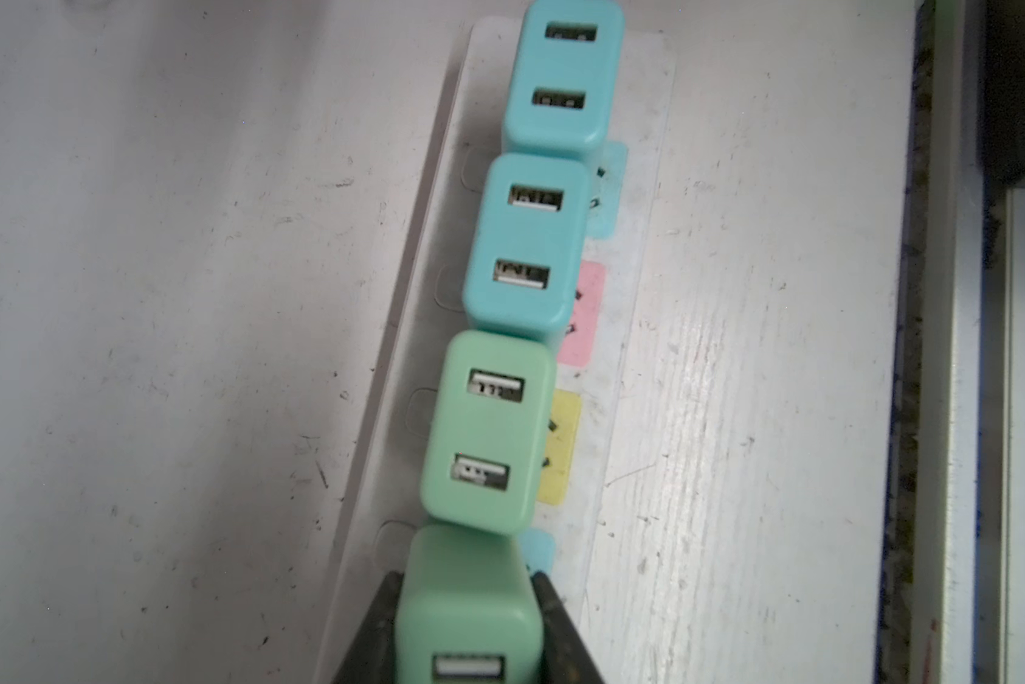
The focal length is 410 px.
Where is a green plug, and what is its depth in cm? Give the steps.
Position in the image: (469, 625)
Opposite edges: (395, 626), (543, 629)
Apparent size = sqrt((543 - 395)^2 + (629 - 626)^2) = 148 px
Real size: about 2.6 cm
Depth = focal length * real size / apparent size = 410 * 2.6 / 148 = 7.2 cm
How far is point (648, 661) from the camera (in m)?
0.147
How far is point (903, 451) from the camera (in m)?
0.153
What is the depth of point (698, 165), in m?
0.170
